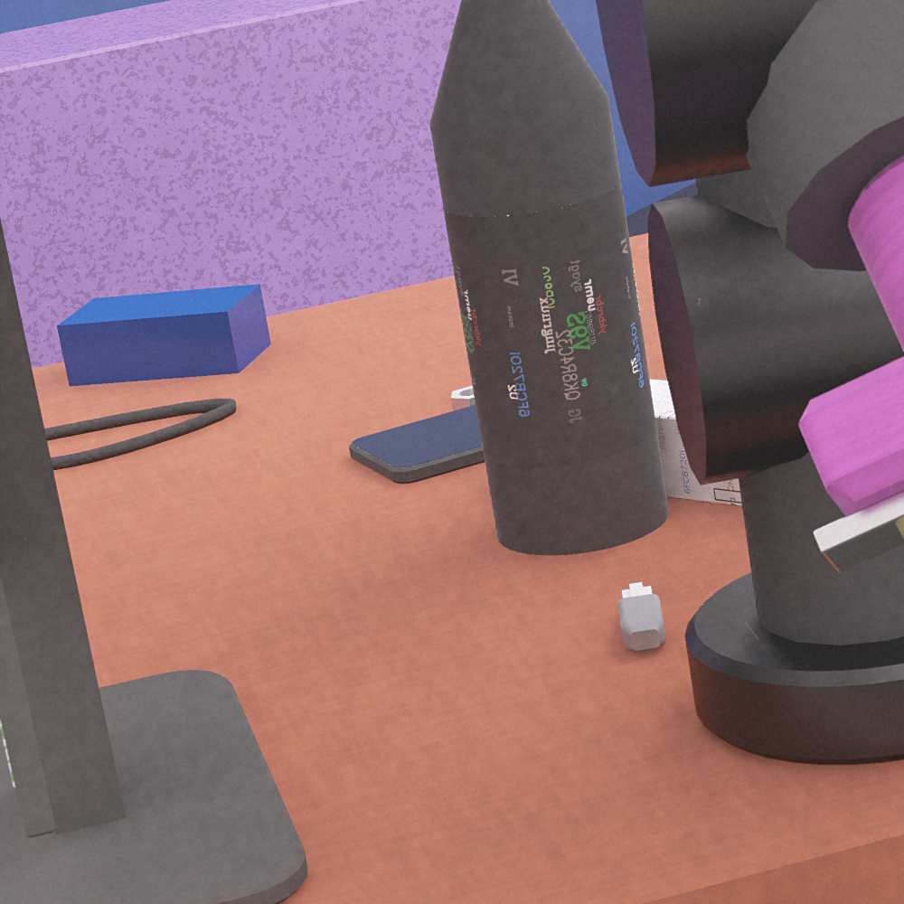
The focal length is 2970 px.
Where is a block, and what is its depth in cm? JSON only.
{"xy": [164, 335], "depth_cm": 163.9}
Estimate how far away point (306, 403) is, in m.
1.555
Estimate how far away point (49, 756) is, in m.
1.035
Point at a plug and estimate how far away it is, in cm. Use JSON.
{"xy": [641, 618], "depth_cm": 114.8}
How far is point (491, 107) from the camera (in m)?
1.213
